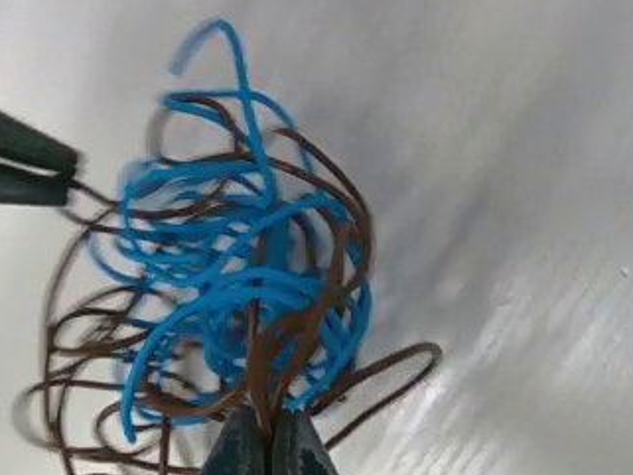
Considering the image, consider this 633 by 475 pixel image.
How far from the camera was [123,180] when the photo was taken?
236mm

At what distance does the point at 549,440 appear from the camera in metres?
0.171

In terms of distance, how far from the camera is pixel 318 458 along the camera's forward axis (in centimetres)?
11.4

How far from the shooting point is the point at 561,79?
0.575ft

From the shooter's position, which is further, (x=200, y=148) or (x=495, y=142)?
(x=200, y=148)

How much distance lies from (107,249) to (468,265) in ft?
0.348

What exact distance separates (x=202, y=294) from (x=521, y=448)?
0.239ft

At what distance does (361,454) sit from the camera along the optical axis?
0.634ft

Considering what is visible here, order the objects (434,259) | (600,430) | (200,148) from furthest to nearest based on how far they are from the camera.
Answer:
1. (200,148)
2. (434,259)
3. (600,430)

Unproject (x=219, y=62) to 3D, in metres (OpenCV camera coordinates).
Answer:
(-0.025, -0.044, 0.220)

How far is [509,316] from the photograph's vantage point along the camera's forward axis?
0.178 metres

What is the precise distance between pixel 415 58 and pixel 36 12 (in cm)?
12.6

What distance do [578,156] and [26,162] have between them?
106mm

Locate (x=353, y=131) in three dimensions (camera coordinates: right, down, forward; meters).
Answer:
(0.008, -0.024, 0.199)

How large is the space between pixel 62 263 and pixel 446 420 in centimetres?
12.5

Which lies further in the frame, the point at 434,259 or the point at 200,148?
the point at 200,148

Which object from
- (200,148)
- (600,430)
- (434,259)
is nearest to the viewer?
(600,430)

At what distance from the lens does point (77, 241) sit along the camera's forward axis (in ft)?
0.797

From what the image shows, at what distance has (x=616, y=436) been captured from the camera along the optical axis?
16.5cm

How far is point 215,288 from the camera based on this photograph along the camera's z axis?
0.535 feet

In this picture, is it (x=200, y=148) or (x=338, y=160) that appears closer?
(x=338, y=160)

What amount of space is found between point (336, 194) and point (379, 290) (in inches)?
0.93

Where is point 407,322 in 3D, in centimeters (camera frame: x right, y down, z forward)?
(2.0, 1.9, 18.9)
